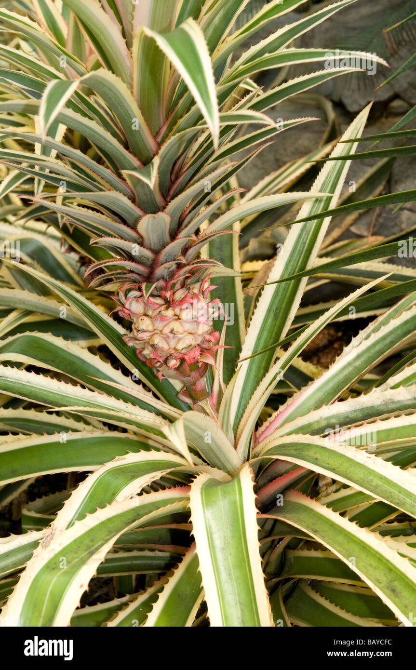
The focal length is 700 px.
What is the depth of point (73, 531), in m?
0.51
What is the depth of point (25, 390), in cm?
60.8
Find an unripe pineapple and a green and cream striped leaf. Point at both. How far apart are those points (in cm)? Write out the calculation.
Unripe pineapple: at (173, 329), depth ≈ 58.6 cm
Green and cream striped leaf: at (292, 292), depth ≈ 66.6 cm
Gap in the image plane ≈ 11.5 cm
Depth gap = 66.6 − 58.6 = 8.0 cm
Distance = √(gap in the image plane² + depth gap²) = √(11.5² + 8.0²) = 14.0 cm
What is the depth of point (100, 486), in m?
0.55
